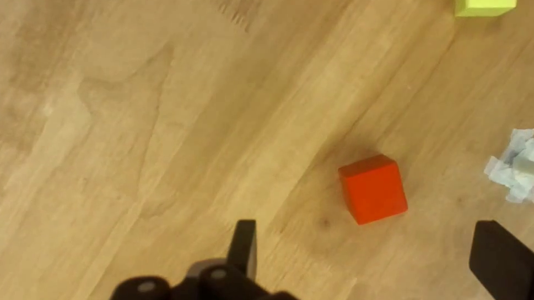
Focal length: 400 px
### Which has less clearance from the photo's top edge, the orange block @ (371, 180) or the yellow block @ (471, 5)?
the yellow block

### If the yellow block @ (471, 5) tows the orange block @ (371, 180) behind it, which way is the pair heading in the image, right or left?
right

### Does the left half of the photo contain less or more of the yellow block @ (471, 5) than the right half?
less

### Placing a thin print of this photo face down on a lightbox and looking down through the paper, which side would the orange block @ (371, 180) appear on: right or left?
left

